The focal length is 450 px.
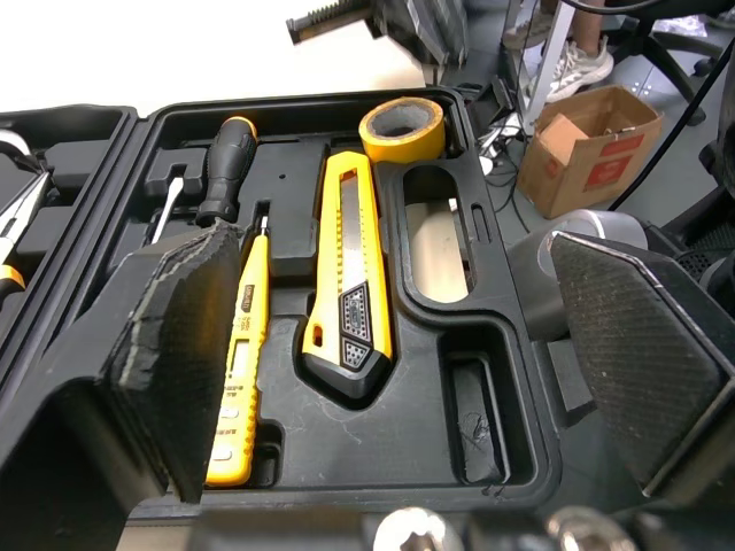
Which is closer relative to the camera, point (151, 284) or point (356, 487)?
point (151, 284)

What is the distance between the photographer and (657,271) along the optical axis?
0.233 ft

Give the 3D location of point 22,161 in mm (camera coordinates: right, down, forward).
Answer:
(-188, -61, 241)

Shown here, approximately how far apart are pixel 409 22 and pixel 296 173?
0.303 ft

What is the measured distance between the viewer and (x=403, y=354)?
171 millimetres

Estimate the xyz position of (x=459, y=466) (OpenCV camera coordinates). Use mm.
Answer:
(31, 66, 151)

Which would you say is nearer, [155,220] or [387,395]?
[387,395]

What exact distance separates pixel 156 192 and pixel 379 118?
0.410ft

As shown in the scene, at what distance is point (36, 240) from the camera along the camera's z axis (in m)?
0.205

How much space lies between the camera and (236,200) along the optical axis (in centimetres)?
22.7

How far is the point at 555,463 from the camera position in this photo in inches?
5.12

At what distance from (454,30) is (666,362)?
19.7cm

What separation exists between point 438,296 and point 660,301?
12.3 centimetres

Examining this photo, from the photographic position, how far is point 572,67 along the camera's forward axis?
60.79 inches

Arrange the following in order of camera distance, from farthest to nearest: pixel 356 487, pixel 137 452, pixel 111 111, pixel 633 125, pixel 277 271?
pixel 633 125 > pixel 111 111 > pixel 277 271 > pixel 356 487 > pixel 137 452

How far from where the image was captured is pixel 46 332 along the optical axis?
0.555 feet

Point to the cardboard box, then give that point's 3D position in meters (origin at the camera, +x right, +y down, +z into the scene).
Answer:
[593,144], at (0.603, -0.346, 1.194)

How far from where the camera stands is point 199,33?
0.415 m
